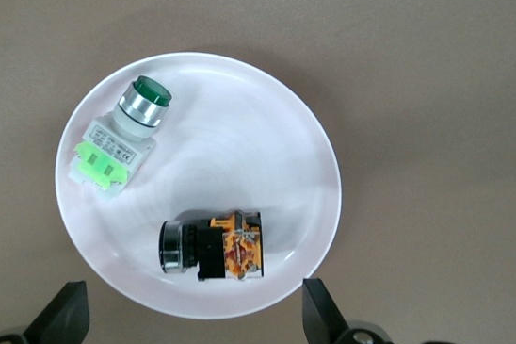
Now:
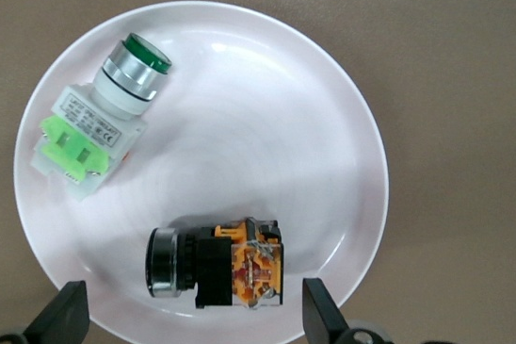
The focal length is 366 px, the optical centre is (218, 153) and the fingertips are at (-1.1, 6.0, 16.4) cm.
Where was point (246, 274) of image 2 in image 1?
[235, 255]
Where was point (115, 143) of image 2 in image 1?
[131, 161]
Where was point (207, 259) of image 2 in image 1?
[205, 244]
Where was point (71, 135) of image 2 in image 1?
[98, 155]
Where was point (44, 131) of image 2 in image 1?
[78, 152]
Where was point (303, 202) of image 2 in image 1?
[279, 197]
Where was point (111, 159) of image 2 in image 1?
[129, 172]
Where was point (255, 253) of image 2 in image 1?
[241, 239]
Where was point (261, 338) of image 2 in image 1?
[249, 303]
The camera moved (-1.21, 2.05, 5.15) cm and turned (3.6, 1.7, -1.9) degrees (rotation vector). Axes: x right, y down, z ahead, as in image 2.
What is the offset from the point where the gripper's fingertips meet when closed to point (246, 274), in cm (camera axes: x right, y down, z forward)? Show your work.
Match in image 1: (235, 255)
Lens distortion: small
With the camera's turn undone = (235, 255) rotated by (-3.6, -1.7, 1.9) degrees = (221, 281)
Disparity in x = 221 - 246 = -25 px
Pixels from centre = 221 - 218 = 3 px
Depth = (focal length * move right - pixels from centre * move ahead) / disparity = (366 * (-1.21) - 3 * 5.15) / (-25) = (-442.86 - 15.45) / (-25) = -458.31 / (-25) = 18.3 cm
Right of the camera = (x - centre x) * depth / focal length = (246 - 218) * 18.3 / 366 = 1.4 cm
Down from the camera = (y - centre y) * depth / focal length = (274 - 153) * 18.3 / 366 = 6.1 cm
Offset = (right, down, depth) - fingertips = (1.4, 6.1, 18.3) - (-1.1, 6.0, 16.4) = (2.5, 0.1, 1.9) cm
Is that point where the fingertips would close? no
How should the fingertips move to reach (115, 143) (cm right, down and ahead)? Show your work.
Match in image 1: (131, 161)
Lens distortion: small
With the camera's turn undone = (131, 161) rotated by (-3.6, -1.7, 1.9) degrees = (119, 181)
Disparity in y = 181 - 143 = 38 px
Pixels from centre = 181 - 153 = 28 px
Depth = (focal length * move down - pixels from centre * move ahead) / disparity = (366 * 2.05 - 28 * 5.15) / 38 = (750.3 - 144.2) / 38 = 606.1 / 38 = 16.0 cm
Right of the camera = (x - centre x) * depth / focal length = (115 - 218) * 16.0 / 366 = -4.5 cm
Down from the camera = (y - centre y) * depth / focal length = (143 - 153) * 16.0 / 366 = -0.4 cm
Offset = (right, down, depth) - fingertips = (-4.5, -0.4, 16.0) - (-1.1, 6.0, 16.4) = (-3.4, -6.4, -0.4) cm
Is that point where the fingertips would close? no
